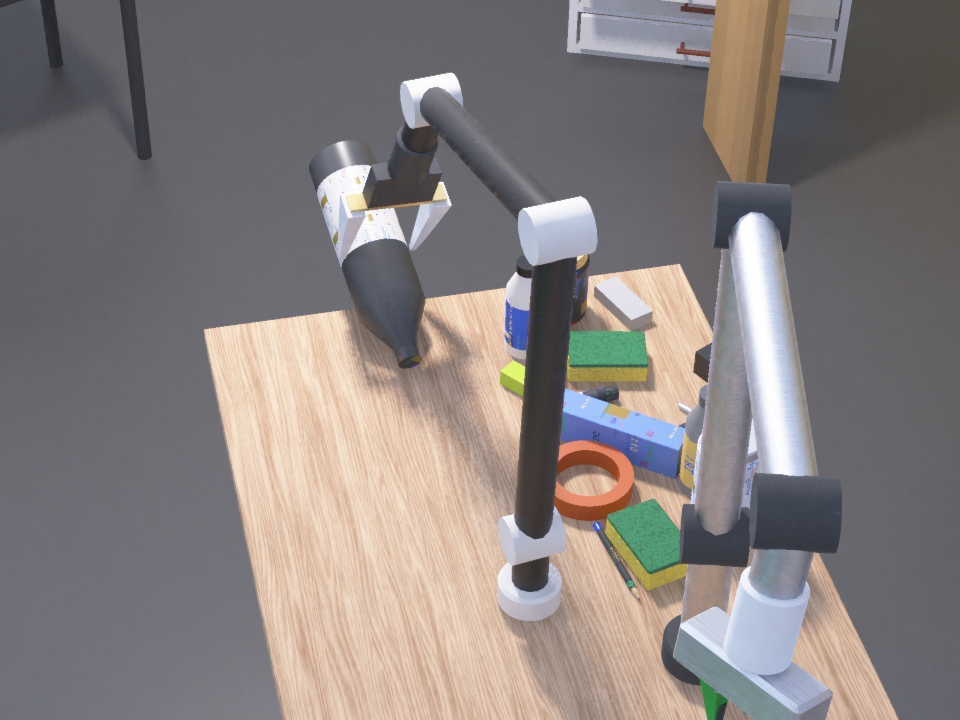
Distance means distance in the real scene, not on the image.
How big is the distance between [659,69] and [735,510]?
7.682 ft

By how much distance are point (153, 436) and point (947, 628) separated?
1320 mm

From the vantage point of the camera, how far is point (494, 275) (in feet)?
12.358

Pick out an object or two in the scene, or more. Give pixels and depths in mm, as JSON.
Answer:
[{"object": "sponge", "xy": [607, 356], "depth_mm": 2545}, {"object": "box", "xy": [624, 432], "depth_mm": 2420}]

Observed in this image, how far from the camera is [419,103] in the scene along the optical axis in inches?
91.59

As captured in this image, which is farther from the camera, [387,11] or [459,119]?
[387,11]

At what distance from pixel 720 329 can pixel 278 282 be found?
1896 millimetres

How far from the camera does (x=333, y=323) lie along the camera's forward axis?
2.629 metres

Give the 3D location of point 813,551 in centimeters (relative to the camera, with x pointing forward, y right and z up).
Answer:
(164.7, 26.6, -15.3)

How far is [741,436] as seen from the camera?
6.580ft

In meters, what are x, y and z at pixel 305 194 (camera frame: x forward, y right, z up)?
(3.937, -0.333, 0.315)

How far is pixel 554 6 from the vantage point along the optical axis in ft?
14.588

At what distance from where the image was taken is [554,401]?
6.714 feet

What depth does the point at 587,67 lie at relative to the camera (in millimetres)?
4275

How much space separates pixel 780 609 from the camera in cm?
167.0

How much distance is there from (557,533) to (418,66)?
7.296 ft

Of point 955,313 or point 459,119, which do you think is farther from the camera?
point 955,313

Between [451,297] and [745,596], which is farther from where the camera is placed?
[451,297]
